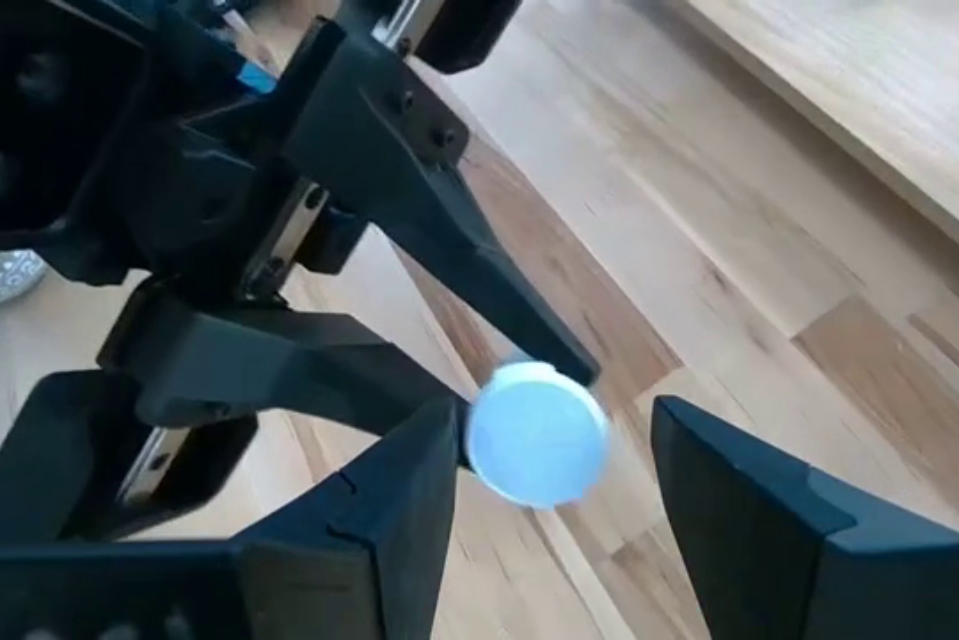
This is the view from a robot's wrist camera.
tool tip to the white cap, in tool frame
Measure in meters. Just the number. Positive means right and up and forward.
-0.005, -0.001, 0.000
